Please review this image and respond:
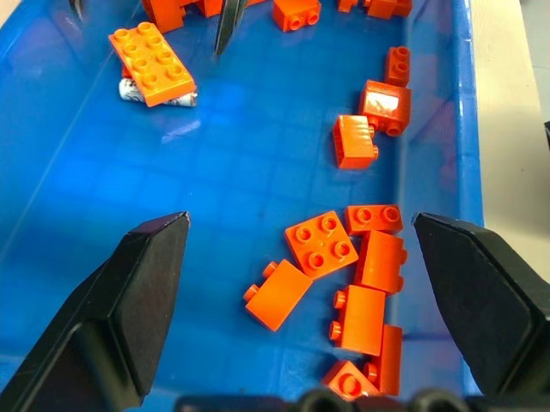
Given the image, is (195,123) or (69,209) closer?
(69,209)

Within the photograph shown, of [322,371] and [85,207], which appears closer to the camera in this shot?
[322,371]

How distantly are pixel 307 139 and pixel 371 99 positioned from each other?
47 millimetres

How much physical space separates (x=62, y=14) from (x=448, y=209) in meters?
0.22

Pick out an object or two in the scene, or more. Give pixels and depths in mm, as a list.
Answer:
- flat orange eight-stud plastic brick (152, 65): 196 mm

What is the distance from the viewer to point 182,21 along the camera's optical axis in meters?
0.24

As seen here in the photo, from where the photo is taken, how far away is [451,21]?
0.19 m

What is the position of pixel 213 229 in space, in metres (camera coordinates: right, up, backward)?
(-0.033, -0.012, -0.182)

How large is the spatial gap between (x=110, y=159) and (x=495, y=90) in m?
0.27

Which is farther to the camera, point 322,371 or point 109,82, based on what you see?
point 109,82

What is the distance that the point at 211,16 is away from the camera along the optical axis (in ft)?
0.80

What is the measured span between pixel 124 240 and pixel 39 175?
5.72 inches

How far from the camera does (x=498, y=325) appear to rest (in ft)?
0.22

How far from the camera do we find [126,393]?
0.07 meters

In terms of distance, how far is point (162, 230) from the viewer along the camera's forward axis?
8.1 cm

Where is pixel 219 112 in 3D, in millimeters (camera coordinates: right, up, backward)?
(-35, 60, -212)

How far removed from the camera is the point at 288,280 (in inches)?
6.31

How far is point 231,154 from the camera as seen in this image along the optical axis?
0.659 feet
